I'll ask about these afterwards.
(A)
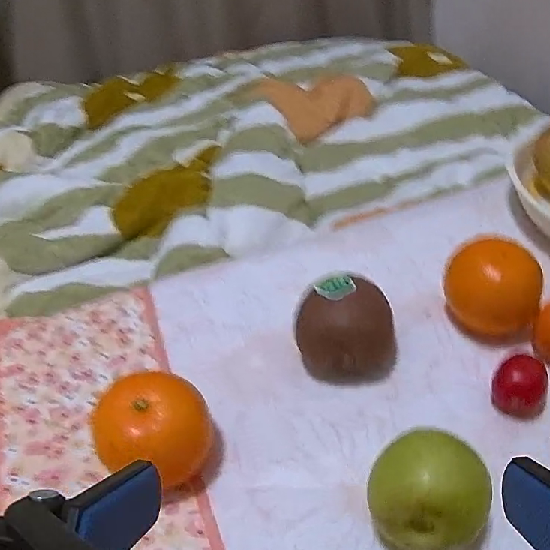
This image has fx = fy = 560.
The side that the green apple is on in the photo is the right.
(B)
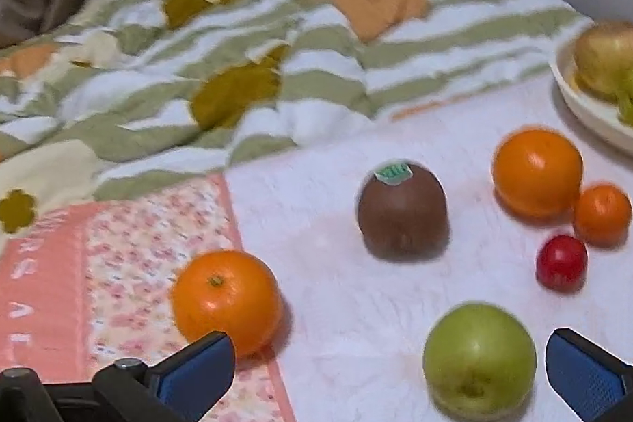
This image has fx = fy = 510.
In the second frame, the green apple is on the right.
